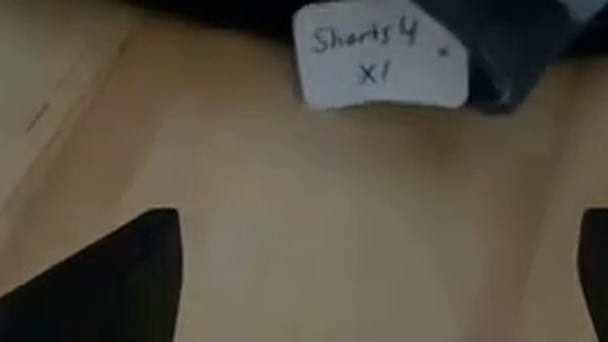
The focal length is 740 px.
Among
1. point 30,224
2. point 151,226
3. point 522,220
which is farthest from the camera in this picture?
point 522,220

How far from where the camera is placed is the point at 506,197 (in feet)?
0.766

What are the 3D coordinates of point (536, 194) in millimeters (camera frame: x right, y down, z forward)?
(75, 7, 237)

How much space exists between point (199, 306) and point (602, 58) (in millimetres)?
170

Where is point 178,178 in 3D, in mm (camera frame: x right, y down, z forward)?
(-34, 2, 204)

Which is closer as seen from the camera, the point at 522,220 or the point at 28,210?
the point at 28,210

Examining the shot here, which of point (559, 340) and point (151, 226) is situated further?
point (559, 340)

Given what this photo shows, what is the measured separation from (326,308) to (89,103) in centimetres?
8.6

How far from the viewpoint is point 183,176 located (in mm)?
205

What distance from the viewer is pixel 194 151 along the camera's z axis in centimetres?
20.8

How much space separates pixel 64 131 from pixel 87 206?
2.2cm

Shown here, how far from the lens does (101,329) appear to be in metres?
0.078

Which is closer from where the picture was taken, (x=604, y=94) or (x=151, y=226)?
(x=151, y=226)

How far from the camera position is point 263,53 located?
0.736 ft

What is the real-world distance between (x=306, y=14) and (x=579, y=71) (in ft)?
0.347

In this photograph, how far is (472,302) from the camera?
0.717ft

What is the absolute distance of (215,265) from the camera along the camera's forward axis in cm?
20.0

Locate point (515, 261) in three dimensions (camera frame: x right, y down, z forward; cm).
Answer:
(6.5, 2.7, 22.7)

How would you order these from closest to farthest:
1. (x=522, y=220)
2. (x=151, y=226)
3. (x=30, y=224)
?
(x=151, y=226) → (x=30, y=224) → (x=522, y=220)

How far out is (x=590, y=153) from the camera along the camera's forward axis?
0.814ft

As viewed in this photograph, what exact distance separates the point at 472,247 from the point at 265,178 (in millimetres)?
67

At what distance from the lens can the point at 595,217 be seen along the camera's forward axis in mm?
104
